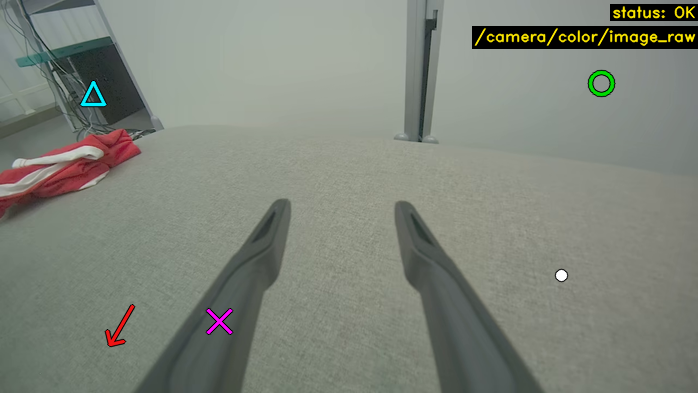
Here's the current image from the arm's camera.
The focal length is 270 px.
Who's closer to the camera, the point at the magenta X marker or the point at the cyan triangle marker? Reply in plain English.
The point at the magenta X marker sits closer.
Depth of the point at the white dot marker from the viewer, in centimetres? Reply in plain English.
The depth is 17.6 centimetres.
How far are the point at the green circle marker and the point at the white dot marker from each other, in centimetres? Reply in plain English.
Somewhere around 48.0 centimetres.
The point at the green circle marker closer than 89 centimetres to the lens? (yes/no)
Yes.
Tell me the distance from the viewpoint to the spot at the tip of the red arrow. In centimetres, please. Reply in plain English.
That's 17.3 centimetres.
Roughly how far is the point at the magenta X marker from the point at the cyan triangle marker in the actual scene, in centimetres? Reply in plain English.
roughly 208.0 centimetres
